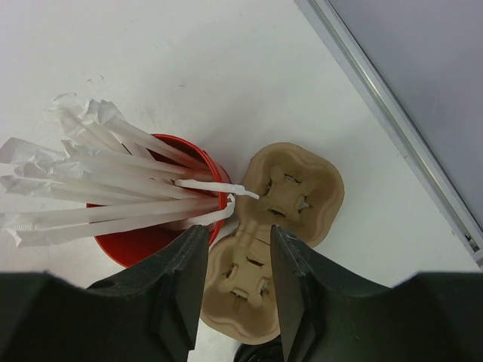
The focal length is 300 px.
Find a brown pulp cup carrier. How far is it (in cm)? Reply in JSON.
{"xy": [299, 186], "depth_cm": 35.2}
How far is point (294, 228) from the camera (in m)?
0.336
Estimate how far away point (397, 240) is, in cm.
36.9
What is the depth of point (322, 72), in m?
0.377
